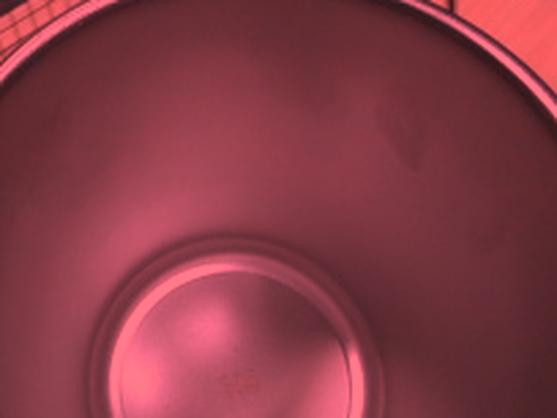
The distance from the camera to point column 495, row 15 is 47.4 cm.
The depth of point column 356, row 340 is 11.5 cm.
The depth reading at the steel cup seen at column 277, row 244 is 12.3 cm.
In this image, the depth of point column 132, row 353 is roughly 11.0 cm.
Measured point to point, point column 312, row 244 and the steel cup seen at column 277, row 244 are 0.8 cm apart.
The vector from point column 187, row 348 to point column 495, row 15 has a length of 44.3 cm.
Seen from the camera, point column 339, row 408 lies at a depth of 10.9 cm.
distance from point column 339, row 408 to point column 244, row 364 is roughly 1.8 cm
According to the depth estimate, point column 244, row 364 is 11.2 cm from the camera.
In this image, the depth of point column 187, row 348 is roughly 11.3 cm.
